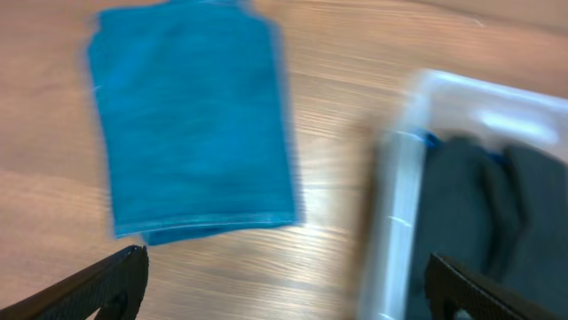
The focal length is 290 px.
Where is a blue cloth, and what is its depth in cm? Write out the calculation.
Pixel: (188, 76)
Endpoints: (103, 131), (285, 104)
Size in the image = sqrt((285 - 103)^2 + (131 - 104)^2) = 184 px
True size ≈ 21.8 cm
Depth = focal length * true size / size in the image = 290 * 21.8 / 184 = 34.4 cm
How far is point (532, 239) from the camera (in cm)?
29.5
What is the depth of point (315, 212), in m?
0.39
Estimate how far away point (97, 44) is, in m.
0.35
